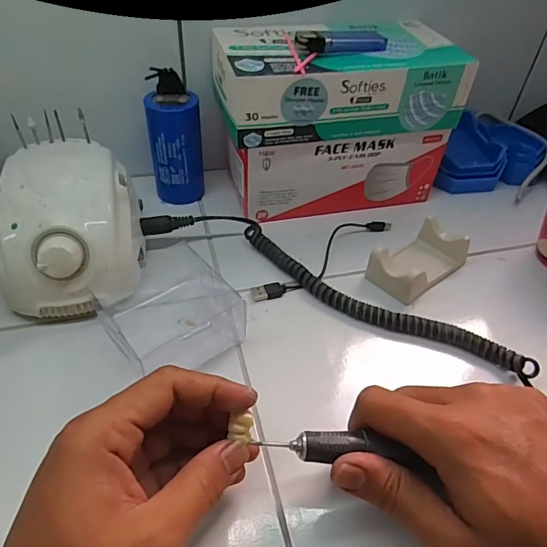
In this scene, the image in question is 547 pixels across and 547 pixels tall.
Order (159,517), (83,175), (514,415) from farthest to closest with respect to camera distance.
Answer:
(83,175) > (514,415) > (159,517)

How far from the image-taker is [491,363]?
0.336m

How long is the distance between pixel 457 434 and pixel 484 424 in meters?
0.016

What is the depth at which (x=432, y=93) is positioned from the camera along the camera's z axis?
0.393 meters

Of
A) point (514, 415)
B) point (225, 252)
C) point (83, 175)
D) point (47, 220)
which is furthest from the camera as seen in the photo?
point (225, 252)

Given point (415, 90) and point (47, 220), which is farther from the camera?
point (415, 90)

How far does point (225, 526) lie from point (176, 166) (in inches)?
12.31

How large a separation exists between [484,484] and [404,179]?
32.2cm

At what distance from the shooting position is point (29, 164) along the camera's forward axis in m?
0.358

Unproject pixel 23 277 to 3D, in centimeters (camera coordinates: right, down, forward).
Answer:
(-18.0, 0.3, 32.6)

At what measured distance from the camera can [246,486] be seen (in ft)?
0.883

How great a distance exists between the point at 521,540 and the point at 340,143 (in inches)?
12.55

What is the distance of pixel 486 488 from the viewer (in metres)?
0.199

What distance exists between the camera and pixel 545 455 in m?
0.206

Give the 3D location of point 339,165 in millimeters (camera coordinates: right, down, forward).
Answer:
(62, -101, 425)

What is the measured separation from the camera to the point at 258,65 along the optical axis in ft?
1.170

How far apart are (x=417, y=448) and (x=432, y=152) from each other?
0.315 metres

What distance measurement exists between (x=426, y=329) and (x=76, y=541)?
0.267 meters

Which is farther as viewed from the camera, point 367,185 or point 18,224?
point 367,185

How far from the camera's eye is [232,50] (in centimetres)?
37.2

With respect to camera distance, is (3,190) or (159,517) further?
(3,190)

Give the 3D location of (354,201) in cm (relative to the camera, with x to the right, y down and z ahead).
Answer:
(8.2, -7.3, 46.1)

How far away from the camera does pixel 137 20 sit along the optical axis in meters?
0.506
